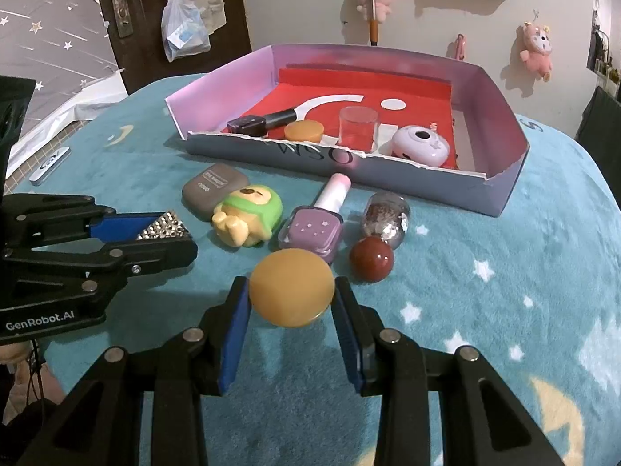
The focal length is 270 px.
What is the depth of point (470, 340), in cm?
11.5
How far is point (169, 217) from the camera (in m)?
0.154
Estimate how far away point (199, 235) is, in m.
0.196
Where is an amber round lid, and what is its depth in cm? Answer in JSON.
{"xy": [292, 283], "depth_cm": 11.3}
